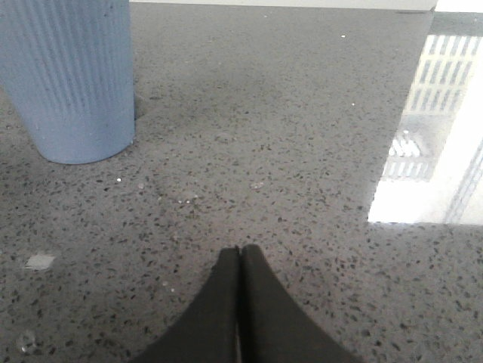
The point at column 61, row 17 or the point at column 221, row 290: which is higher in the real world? the point at column 61, row 17
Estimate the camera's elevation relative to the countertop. around 126 mm
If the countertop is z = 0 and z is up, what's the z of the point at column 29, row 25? around 83 mm
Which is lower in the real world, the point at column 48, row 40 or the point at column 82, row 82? the point at column 82, row 82
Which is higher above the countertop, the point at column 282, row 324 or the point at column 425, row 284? the point at column 282, row 324
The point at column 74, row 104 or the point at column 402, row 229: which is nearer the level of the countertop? the point at column 402, row 229
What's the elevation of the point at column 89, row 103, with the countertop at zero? around 43 mm
